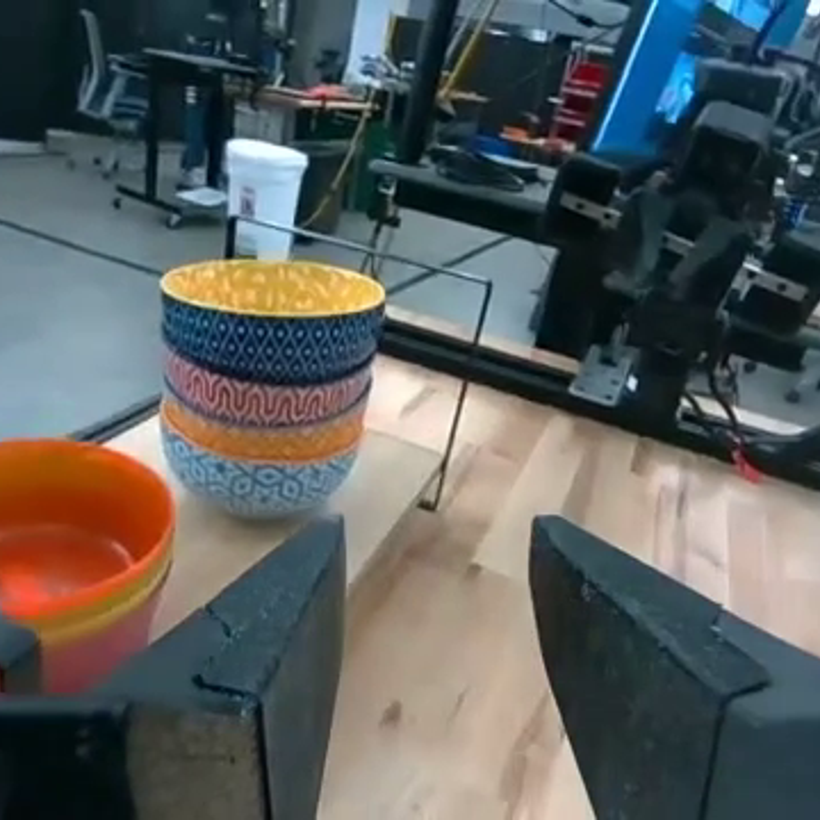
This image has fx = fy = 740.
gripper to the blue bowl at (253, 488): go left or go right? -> Left
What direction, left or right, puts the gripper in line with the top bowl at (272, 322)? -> Left
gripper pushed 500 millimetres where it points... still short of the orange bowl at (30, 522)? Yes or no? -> No
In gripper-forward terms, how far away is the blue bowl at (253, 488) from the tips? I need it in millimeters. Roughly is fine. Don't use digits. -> Two hundred sixty-three millimetres
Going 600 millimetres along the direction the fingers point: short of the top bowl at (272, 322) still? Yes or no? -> No
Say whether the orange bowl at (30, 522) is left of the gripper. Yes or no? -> Yes
